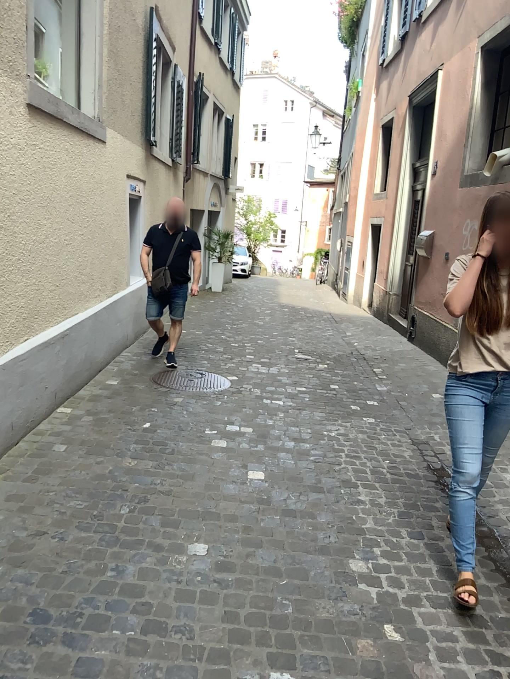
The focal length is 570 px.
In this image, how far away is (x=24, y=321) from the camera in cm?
336

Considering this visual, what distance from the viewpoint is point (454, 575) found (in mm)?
2445

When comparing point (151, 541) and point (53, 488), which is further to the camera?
point (53, 488)

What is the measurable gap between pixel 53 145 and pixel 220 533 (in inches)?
106

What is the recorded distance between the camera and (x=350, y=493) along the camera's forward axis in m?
3.13

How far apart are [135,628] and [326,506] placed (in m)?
1.28

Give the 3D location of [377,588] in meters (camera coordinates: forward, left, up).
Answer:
(2.31, -0.50, -1.05)

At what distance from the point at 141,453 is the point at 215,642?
5.17 feet

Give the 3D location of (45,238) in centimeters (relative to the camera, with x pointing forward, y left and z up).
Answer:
(363, 134, 60)

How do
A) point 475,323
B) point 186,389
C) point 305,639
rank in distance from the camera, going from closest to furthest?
point 305,639 < point 475,323 < point 186,389

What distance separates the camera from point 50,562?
7.34 feet

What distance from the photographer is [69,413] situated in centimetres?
384

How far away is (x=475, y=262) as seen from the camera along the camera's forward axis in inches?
91.4

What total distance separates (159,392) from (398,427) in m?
1.90

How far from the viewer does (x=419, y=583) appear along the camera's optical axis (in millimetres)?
2373

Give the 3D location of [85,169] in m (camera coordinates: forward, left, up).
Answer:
(4.45, 1.33, 1.28)

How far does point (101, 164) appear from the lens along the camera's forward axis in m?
4.95

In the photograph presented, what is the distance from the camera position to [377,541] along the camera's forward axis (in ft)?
8.74

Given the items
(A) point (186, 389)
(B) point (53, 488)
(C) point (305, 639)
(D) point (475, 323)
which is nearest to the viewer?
(C) point (305, 639)

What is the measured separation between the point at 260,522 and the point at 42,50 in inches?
131

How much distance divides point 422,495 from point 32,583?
2.06 metres

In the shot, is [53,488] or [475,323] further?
[53,488]
